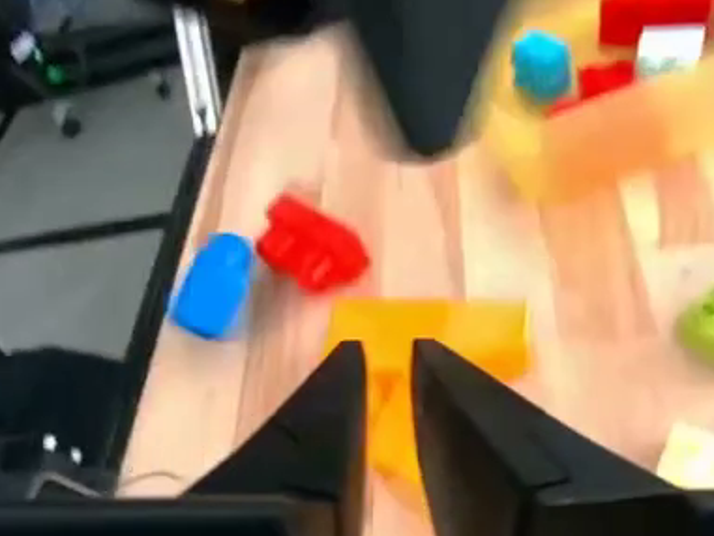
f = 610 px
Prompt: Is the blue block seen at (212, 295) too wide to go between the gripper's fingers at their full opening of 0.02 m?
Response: yes

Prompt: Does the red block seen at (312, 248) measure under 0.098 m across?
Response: yes

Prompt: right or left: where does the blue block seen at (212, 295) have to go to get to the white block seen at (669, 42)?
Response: right

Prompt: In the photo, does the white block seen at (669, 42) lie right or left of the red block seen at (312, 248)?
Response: right

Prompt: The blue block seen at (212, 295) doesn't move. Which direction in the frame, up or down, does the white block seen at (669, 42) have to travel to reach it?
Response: down

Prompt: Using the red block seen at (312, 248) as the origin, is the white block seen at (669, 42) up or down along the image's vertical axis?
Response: up

